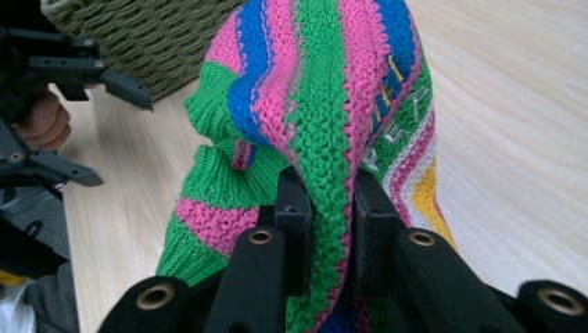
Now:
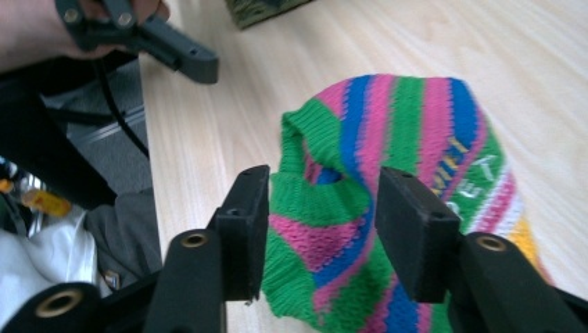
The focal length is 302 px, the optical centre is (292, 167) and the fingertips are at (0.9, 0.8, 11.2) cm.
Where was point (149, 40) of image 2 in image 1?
[38, 168]
